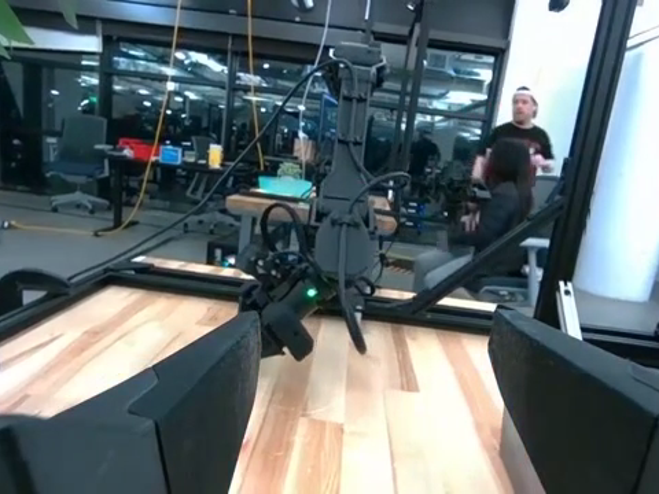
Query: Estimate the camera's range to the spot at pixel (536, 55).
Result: ~4.37 meters
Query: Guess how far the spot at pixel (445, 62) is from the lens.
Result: ~4.74 meters
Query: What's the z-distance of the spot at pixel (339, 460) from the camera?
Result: ~0.40 meters
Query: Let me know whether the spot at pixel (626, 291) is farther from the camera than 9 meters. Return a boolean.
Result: false
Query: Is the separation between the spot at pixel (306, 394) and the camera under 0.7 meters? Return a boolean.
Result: true
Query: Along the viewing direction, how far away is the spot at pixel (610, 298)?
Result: ~4.13 meters
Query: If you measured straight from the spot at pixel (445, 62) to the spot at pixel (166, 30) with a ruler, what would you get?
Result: ~2.90 meters
